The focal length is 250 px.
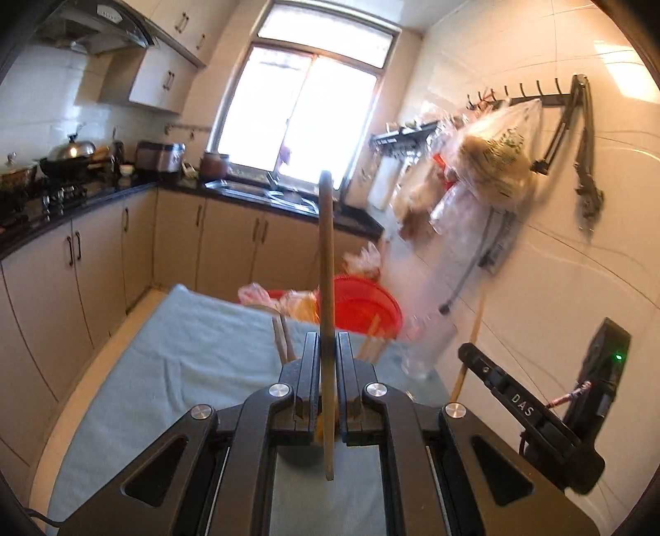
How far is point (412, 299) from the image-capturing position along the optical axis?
1021 mm

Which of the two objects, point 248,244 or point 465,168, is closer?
point 465,168

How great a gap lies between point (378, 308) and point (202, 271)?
114.5cm

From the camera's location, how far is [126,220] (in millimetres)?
1002

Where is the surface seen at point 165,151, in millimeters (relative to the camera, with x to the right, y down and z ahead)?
(-974, -742, 1157)

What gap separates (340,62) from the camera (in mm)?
1528

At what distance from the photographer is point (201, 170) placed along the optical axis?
1553mm

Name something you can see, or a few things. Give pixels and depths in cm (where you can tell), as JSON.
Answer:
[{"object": "light blue cloth", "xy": [198, 351], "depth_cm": 42.4}, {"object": "brown wooden chopstick", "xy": [326, 256]}]

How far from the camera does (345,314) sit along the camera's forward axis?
3.395 ft

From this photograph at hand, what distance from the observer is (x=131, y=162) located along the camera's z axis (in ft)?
4.518

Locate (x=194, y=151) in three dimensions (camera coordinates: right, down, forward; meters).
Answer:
(-1.052, -0.974, 1.639)

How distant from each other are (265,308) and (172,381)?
0.601 m

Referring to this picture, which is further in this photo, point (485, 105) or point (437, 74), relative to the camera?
point (437, 74)

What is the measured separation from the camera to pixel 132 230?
1.090m

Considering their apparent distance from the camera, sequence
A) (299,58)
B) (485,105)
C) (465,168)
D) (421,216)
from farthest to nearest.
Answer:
(299,58) → (421,216) → (485,105) → (465,168)

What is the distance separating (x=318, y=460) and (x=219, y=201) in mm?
1399

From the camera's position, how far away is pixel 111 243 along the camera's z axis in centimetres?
90.7

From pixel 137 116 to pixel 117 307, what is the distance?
1430 mm
